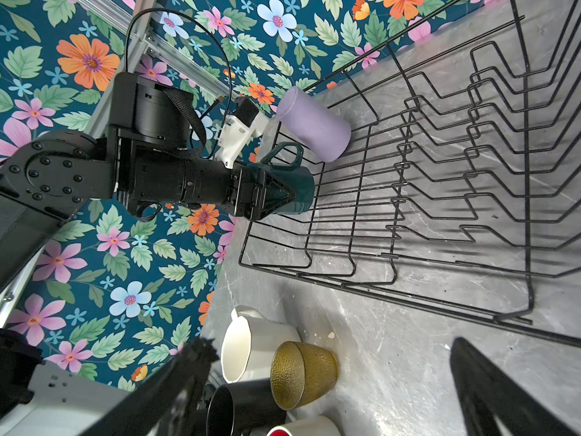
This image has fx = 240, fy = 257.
The fingertips will meet the lilac tumbler at pixel 312,124 after a gripper-frame move of 1.9 centimeters left, 2.0 centimeters up and 38.7 centimeters forward.
To center on the teal mug at pixel 297,185, the arm must translate left.
The teal mug at pixel 297,185 lies at roughly 39.8 centimeters from the camera.
